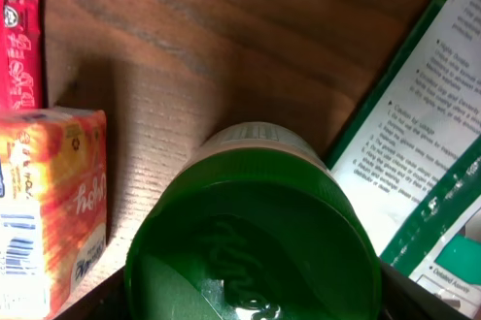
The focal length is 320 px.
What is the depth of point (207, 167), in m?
0.084
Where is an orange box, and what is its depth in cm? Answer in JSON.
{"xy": [37, 157], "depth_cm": 10.0}
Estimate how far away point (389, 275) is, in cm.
8.0
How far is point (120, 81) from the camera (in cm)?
14.4
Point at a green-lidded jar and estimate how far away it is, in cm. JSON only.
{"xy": [253, 267], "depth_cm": 7.9}
